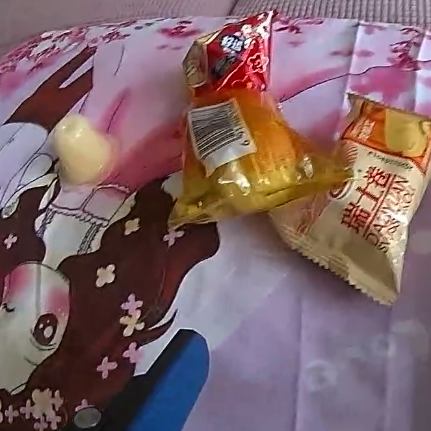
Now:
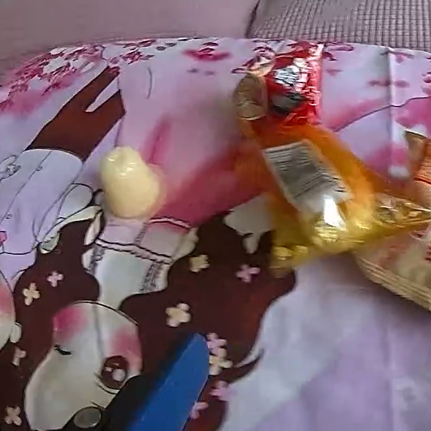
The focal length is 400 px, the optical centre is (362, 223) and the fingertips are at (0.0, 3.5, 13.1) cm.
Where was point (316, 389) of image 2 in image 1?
[221, 358]
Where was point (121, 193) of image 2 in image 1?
[71, 159]
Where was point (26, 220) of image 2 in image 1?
out of view
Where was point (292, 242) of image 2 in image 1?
[197, 198]
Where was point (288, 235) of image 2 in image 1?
[194, 191]
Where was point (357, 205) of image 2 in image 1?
[266, 160]
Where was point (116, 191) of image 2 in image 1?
[67, 157]
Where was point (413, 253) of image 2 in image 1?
[329, 215]
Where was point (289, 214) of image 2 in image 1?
[197, 169]
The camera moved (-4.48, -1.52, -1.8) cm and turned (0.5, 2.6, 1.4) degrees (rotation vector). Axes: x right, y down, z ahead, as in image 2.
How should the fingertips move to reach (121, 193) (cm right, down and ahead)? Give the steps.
In image 1: (71, 159)
Lens distortion: too large to triangulate
Estimated depth ≈ 20.2 cm
Right of the camera ≈ -14.0 cm
Down from the camera ≈ -1.8 cm
Offset = (right, down, depth) - fingertips = (-14.0, -1.8, 20.2) - (0.0, 3.5, 13.1) = (-14.0, -5.3, 7.1) cm
Between the fingers? no
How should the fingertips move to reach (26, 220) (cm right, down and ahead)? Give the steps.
In image 1: out of view, so can't triangulate
Estimated depth ≈ 19.9 cm
Right of the camera ≈ -22.7 cm
Down from the camera ≈ -0.2 cm
Offset = (right, down, depth) - fingertips = (-22.7, -0.2, 19.9) - (0.0, 3.5, 13.1) = (-22.7, -3.7, 6.8) cm
Between the fingers? no
